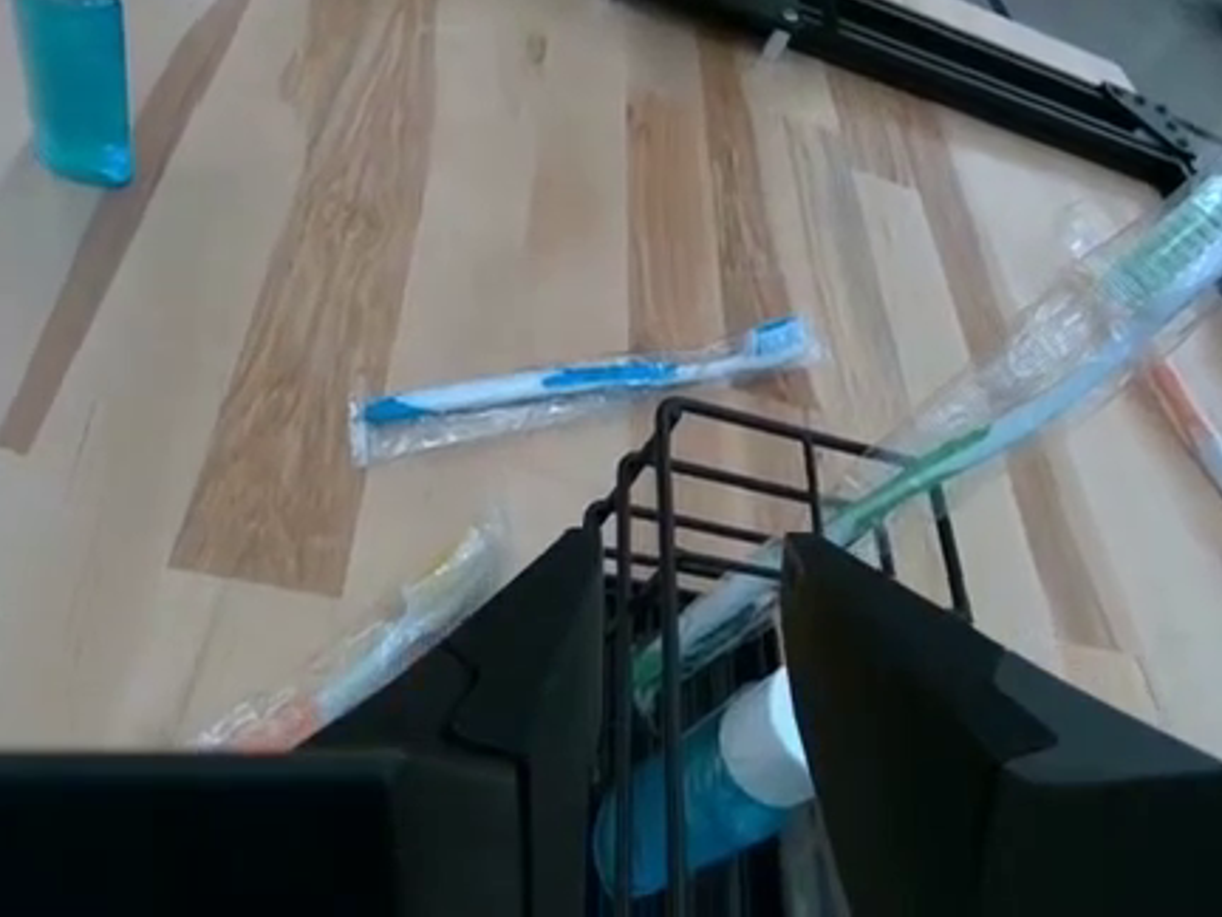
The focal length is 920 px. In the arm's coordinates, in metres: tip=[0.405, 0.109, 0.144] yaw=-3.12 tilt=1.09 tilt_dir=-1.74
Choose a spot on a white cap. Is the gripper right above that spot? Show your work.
White cap: pixel (759, 734)
Going straight down, the gripper lands at: (431, 880)
Offset right in the image ≈ 0.041 m
Offset up in the image ≈ 0.007 m
Image right, in the arm's axes = (cos(yaw), sin(yaw)) = (cos(-3.12), sin(-3.12)) = (-1.000, -0.022)
Image up, in the arm's axes = (-sin(yaw), cos(yaw)) = (0.022, -1.000)
Move = offset right × image right + offset up × image up = 0.041 × (-1.000, -0.022) + 0.007 × (0.022, -1.000) = (-0.041, -0.008) m
Target = tip + move = (0.405, 0.109) + (-0.041, -0.008) = (0.364, 0.101) m
Length of the move = √((-0.041)² + (-0.008)²) = 0.042 m
Lined up (within 0.02 m)? 0.042 ≥ 0.02, so no
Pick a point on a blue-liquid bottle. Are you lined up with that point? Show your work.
Blue-liquid bottle: pixel (69, 9)
Going straight down, the gripper lands at: (431, 880)
Offset right in the image ≈ -0.145 m
Offset up in the image ≈ 0.200 m
Image right, in the arm's axes = (cos(yaw), sin(yaw)) = (cos(-3.12), sin(-3.12)) = (-1.000, -0.022)
Image up, in the arm's axes = (-sin(yaw), cos(yaw)) = (0.022, -1.000)
Move = offset right × image right + offset up × image up = -0.145 × (-1.000, -0.022) + 0.200 × (0.022, -1.000) = (0.149, -0.197) m
Target = tip + move = (0.405, 0.109) + (0.149, -0.197) = (0.554, -0.088) m
Length of the move = √(0.149² + (-0.197)²) = 0.247 m
Lined up (within 0.02 m)? 0.247 ≥ 0.02, so no
